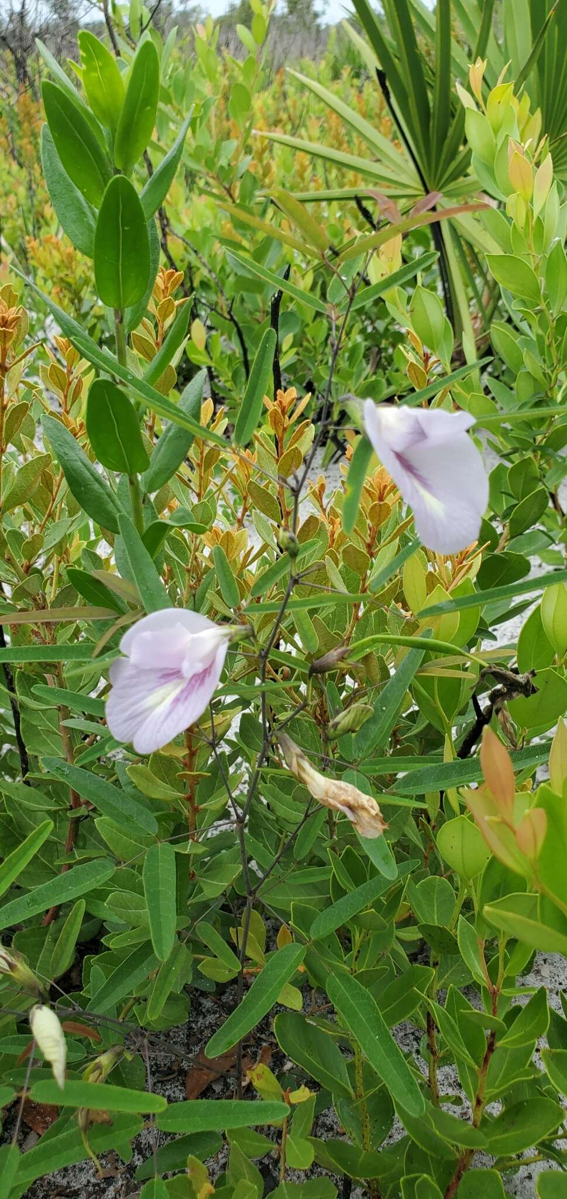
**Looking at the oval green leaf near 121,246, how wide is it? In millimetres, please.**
18 millimetres

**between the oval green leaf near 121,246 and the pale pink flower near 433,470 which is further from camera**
the oval green leaf

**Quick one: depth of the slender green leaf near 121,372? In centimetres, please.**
32.3 centimetres

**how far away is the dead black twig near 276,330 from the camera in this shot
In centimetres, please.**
42.9 centimetres

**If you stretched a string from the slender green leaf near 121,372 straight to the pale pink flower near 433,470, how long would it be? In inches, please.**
4.3 inches

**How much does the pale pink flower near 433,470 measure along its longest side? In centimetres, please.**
4.2 centimetres

